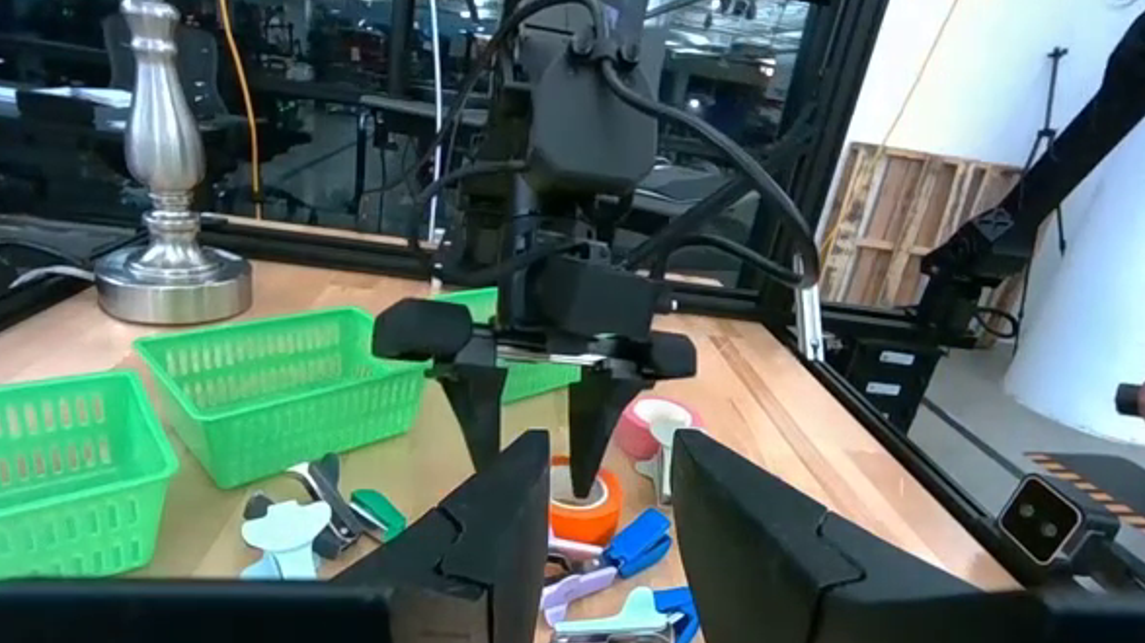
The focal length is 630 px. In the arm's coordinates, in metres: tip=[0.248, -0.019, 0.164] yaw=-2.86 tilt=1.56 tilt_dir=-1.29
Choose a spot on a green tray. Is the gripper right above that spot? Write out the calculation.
Green tray: pixel (47, 458)
Where the gripper would land: below the image
Gap right in the image ≈ -0.258 m
Gap up in the image ≈ 0.196 m
Image right, in the arm's axes = (cos(yaw), sin(yaw)) = (cos(-2.86), sin(-2.86)) = (-0.961, -0.278)
Image up, in the arm's axes = (-sin(yaw), cos(yaw)) = (0.278, -0.961)
Move = gap right · image right + gap up · image up = -0.258 · (-0.961, -0.278) + 0.196 · (0.278, -0.961) = (0.302, -0.117) m
New position = tip + move = (0.248, -0.019) + (0.302, -0.117) = (0.550, -0.136) m
Length of the move = √(0.302² + (-0.117)²) = 0.324 m
Lined up (within 0.02 m)? 0.324 ≥ 0.02, so no
